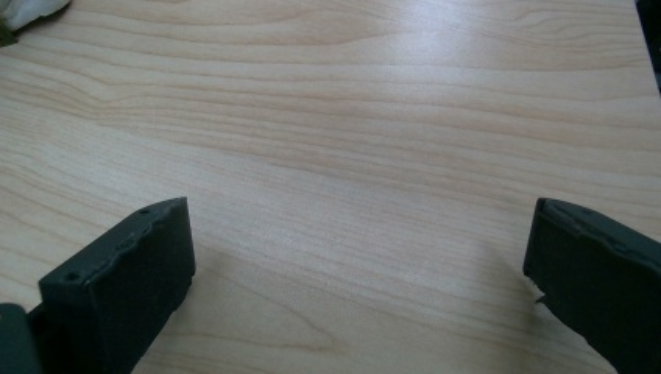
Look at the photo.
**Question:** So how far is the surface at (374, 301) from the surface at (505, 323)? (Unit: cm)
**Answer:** 3.7 cm

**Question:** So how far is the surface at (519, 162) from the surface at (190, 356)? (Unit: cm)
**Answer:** 12.0 cm

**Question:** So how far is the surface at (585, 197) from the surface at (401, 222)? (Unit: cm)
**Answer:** 6.4 cm

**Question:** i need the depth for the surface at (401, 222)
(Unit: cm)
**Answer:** 10.7 cm

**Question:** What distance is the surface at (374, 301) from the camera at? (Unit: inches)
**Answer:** 3.8 in

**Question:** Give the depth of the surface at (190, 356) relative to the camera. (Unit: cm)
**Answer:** 8.9 cm

